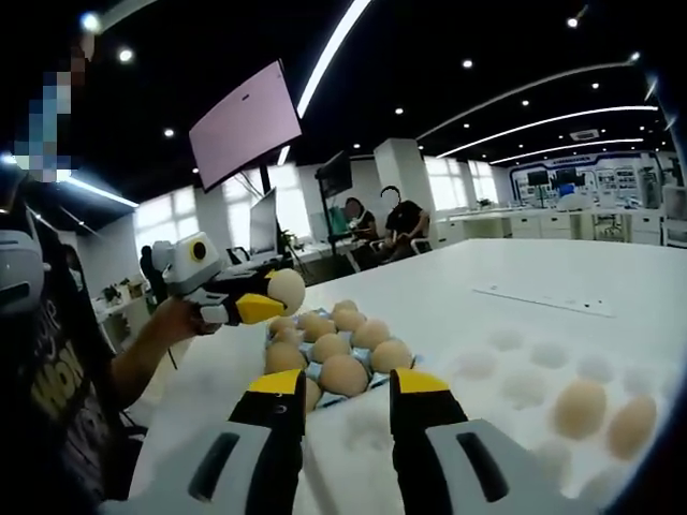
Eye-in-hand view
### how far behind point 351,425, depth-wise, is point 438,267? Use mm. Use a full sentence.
With point 351,425 set to zero depth, point 438,267 sits at 505 millimeters.

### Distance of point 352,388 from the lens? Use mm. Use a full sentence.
From the lens, point 352,388 is about 170 millimeters away.

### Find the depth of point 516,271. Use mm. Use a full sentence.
The camera sees point 516,271 at a depth of 422 millimeters.

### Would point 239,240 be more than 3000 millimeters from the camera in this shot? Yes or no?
Yes

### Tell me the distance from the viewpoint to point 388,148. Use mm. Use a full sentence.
Point 388,148 sits 4001 millimeters from the camera.

